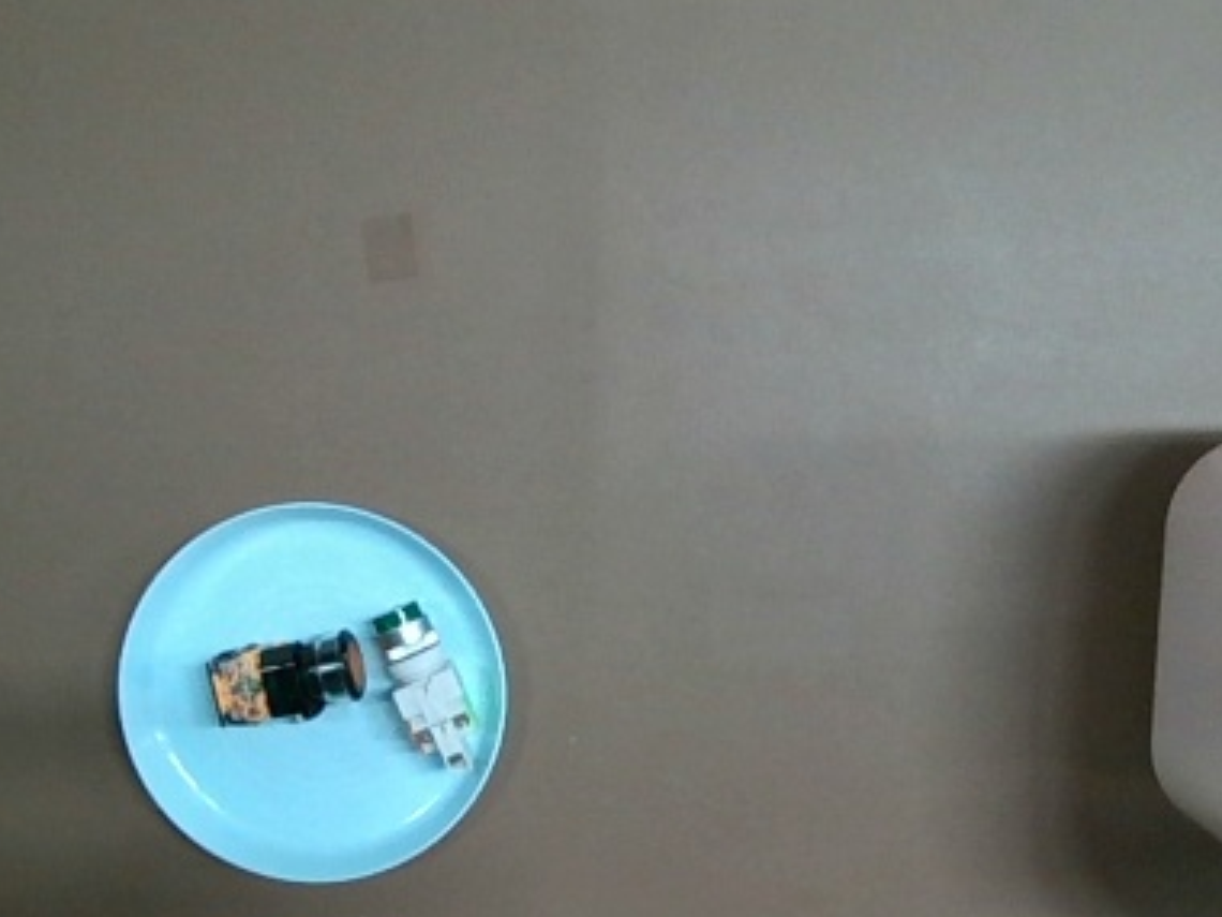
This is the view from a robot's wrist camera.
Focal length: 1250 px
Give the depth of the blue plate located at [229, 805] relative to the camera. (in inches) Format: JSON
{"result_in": 24.2}

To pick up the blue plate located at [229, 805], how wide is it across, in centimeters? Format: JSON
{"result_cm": 18.8}

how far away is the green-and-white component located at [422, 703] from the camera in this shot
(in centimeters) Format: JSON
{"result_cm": 58.0}

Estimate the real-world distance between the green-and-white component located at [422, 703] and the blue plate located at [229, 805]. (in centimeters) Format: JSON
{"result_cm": 11.7}

